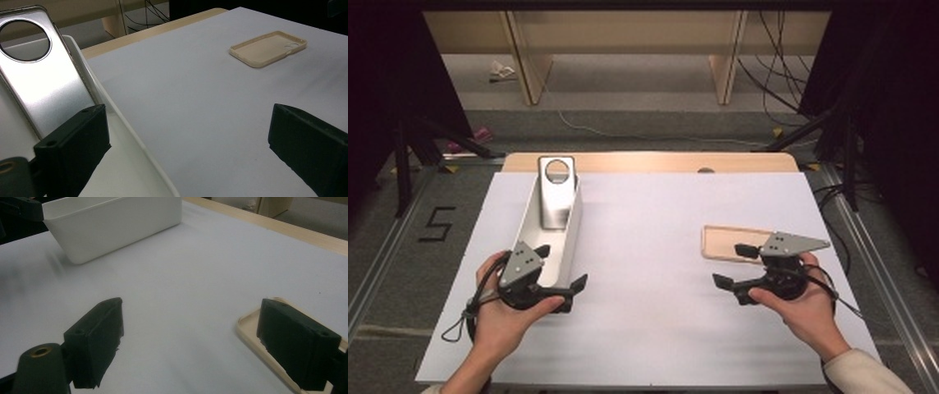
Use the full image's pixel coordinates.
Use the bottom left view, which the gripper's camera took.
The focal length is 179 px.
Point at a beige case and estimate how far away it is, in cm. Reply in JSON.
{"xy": [252, 334], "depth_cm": 21.2}
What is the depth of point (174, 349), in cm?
20.8
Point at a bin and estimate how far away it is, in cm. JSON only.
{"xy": [115, 225], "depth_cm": 33.2}
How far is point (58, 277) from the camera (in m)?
0.319
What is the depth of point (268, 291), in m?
0.256
